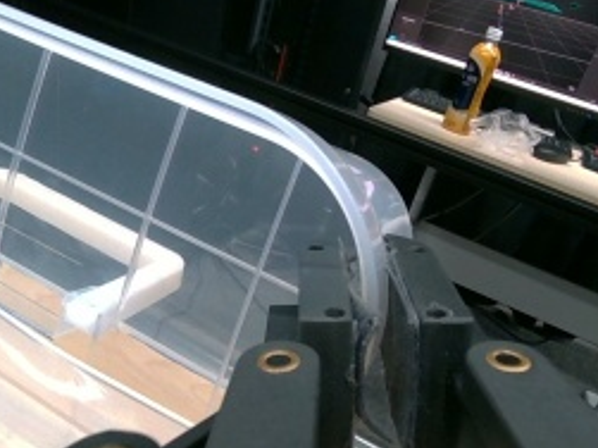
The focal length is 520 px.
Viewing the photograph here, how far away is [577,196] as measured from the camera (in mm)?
913

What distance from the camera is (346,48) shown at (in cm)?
168.1

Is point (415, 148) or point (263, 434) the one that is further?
point (415, 148)

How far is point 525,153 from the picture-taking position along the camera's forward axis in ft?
3.58

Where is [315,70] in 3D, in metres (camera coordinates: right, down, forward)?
(0.058, -0.515, 1.755)

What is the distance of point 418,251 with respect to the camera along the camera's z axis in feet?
0.35

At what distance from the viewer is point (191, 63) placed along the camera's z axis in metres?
1.24

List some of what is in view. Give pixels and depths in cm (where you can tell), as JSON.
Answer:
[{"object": "handle", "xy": [75, 222]}, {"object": "desk", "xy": [580, 175], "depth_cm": 107.5}, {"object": "orange bottle", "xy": [477, 82], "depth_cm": 108.5}]

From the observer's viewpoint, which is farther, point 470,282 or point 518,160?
point 470,282

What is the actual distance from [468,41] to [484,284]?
699 mm

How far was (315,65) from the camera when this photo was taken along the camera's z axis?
5.737 ft

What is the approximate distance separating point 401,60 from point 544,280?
2.478 ft

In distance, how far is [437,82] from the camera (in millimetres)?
1452

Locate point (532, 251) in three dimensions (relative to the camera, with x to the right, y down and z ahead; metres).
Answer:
(0.810, 0.095, 1.756)

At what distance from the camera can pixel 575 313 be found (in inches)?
57.12

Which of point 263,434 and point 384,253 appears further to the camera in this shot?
point 384,253

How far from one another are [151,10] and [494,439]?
1899 millimetres

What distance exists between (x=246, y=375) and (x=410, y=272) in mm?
38
